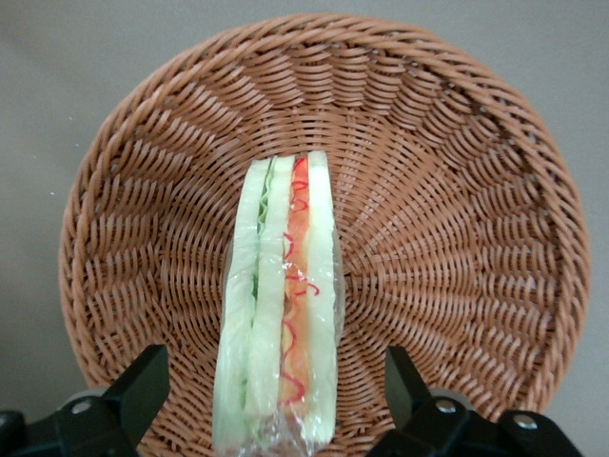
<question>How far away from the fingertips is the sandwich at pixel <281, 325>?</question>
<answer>1.7 cm.</answer>
